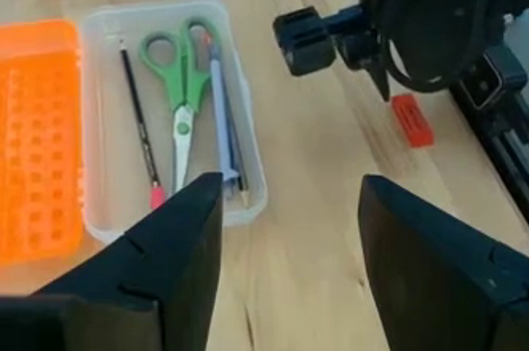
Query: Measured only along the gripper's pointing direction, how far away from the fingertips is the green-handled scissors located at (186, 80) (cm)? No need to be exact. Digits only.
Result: 34
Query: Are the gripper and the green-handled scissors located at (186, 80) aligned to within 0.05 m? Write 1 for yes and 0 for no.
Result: 0
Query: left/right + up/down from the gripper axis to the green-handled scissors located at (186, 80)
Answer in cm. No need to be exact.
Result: left: 6 and down: 7
